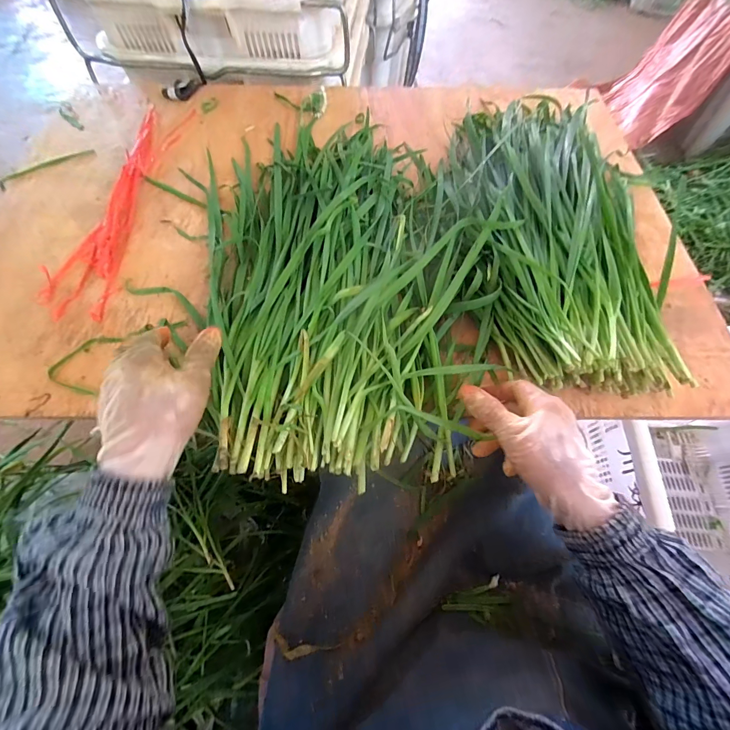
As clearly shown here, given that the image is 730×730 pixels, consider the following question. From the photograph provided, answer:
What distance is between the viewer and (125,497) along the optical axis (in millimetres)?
207

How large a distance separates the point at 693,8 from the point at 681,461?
166.8 cm

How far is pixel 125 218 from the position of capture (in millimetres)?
447

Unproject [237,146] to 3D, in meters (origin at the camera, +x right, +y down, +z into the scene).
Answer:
(-0.194, -0.334, 0.531)

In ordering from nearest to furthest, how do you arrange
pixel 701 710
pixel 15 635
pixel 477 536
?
1. pixel 15 635
2. pixel 701 710
3. pixel 477 536

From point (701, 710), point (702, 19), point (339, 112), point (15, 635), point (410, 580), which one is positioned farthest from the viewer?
point (702, 19)

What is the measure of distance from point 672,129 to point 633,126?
139mm

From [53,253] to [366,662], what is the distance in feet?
1.855

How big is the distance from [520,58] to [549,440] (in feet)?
7.331

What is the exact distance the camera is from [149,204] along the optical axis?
18.21 inches

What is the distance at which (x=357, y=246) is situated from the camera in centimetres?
38.3

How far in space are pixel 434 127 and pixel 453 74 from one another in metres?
1.538

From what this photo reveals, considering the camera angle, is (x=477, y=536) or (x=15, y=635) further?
(x=477, y=536)

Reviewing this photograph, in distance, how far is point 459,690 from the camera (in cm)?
26.6

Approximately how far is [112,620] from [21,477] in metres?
0.395

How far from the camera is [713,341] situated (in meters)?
0.392

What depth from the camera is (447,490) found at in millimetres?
390

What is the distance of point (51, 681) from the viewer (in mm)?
175

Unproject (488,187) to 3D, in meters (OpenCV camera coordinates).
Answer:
(0.158, -0.227, 0.444)

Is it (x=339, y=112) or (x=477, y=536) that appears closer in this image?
(x=477, y=536)

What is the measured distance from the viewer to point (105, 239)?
1.384 feet

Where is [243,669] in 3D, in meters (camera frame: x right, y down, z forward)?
(-0.147, 0.369, 0.421)

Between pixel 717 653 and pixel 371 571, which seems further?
pixel 371 571
